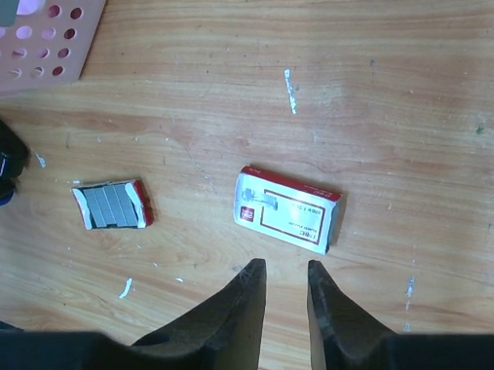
Input: How far is the pink perforated basket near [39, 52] displaced sideways from the gripper fingers, in centimetres? Roughly is fine.
Output: Left 16 centimeters.
